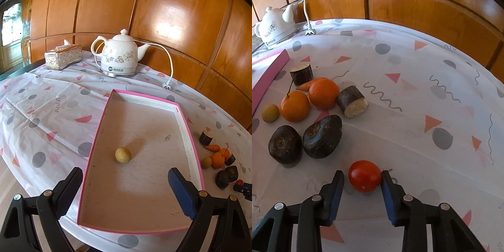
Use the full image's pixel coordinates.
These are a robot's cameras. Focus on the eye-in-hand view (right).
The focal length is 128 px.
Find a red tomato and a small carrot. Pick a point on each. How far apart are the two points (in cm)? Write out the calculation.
Red tomato: at (364, 175), depth ~ 10.4 cm
Small carrot: at (304, 85), depth ~ 16.9 cm
Difference across the image ~ 14.5 cm
Depth difference = 16.9 - 10.4 = 6.5 cm
Distance = sqrt(difference across the image**2 + depth difference**2) = sqrt(14.5**2 + 6.5**2) = 15.9 cm
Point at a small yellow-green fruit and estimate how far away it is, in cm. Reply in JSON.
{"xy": [270, 113], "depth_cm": 14.2}
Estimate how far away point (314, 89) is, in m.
0.14
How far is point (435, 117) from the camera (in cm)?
15.1
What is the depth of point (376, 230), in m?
0.10
